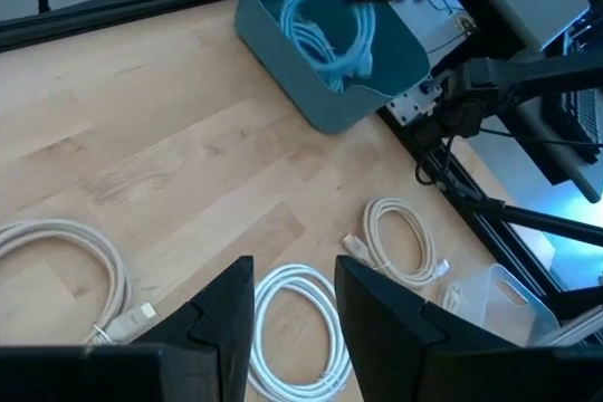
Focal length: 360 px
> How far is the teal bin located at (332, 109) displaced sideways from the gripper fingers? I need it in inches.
right 3.4 in
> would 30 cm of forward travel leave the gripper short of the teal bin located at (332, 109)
yes
